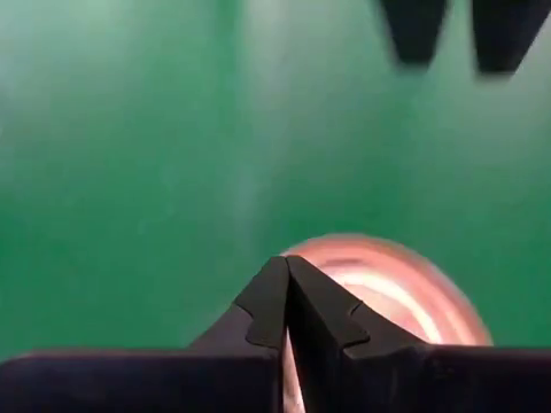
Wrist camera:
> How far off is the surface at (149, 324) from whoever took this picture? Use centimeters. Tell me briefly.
It's roughly 16.0 cm from the lens.
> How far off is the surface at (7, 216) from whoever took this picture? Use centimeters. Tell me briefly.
It's roughly 18.0 cm from the lens.
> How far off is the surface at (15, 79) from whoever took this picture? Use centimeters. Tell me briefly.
It's roughly 22.9 cm from the lens.
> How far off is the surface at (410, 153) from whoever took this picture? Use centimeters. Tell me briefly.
It's roughly 22.8 cm from the lens.
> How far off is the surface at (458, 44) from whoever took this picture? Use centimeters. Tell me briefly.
It's roughly 29.1 cm from the lens.
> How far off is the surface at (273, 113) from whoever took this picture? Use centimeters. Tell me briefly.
It's roughly 23.4 cm from the lens.
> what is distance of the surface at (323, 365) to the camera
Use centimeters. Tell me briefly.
6.9 cm from the camera.
